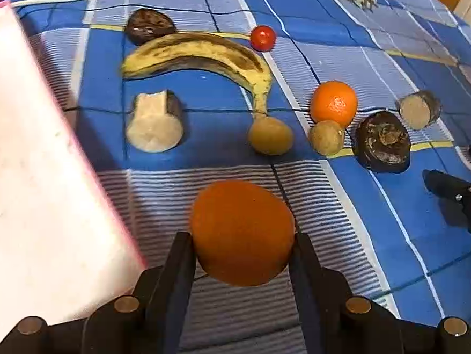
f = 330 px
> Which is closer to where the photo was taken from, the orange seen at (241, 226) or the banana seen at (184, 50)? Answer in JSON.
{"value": "orange"}
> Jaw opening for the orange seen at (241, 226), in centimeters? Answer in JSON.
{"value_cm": 3.6}
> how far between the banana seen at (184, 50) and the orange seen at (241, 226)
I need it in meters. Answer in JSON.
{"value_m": 0.177}
